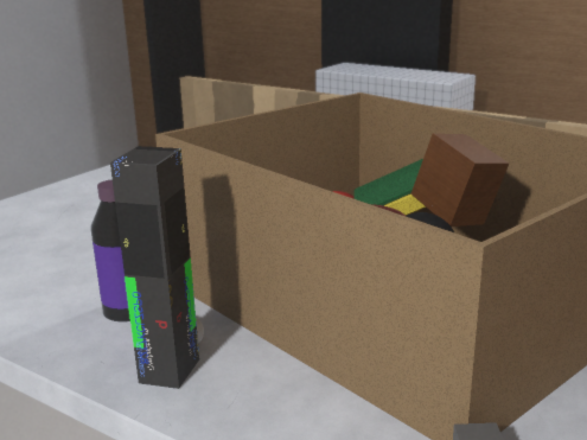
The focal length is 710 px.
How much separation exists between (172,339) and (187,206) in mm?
175

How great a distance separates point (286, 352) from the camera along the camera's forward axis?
65.4cm

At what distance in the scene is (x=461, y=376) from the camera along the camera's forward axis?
492 millimetres

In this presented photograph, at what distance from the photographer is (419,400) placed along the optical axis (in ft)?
1.746

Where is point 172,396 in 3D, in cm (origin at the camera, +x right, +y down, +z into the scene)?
(-10.1, 14.8, 59.5)

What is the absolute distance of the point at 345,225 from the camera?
0.545 metres

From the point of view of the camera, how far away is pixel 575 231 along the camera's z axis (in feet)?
1.745

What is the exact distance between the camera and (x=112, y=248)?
0.687 meters

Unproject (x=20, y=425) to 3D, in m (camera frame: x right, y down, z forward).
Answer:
(-0.762, 0.574, 1.999)

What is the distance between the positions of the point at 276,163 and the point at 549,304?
39.9 centimetres

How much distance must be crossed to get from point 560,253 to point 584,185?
209mm

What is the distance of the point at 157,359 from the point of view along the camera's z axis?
59.9cm

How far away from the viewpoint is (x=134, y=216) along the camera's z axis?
0.553 meters

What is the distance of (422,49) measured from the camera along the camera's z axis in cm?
282.2

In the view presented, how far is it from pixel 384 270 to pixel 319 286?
8.2 centimetres

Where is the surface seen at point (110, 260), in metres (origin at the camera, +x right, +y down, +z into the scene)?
(-0.176, 0.039, 0.692)
